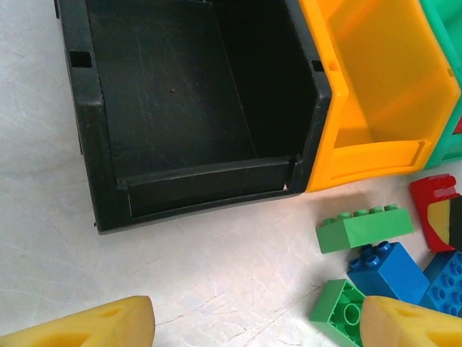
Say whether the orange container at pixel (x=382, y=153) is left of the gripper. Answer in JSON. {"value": false}
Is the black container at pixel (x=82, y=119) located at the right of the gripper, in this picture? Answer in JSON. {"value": false}
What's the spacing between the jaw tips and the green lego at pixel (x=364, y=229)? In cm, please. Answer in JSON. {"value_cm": 14.2}
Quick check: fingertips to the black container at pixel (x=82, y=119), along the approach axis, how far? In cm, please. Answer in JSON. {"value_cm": 4.8}
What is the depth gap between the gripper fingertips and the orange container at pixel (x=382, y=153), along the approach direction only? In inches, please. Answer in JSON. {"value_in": 5.7}
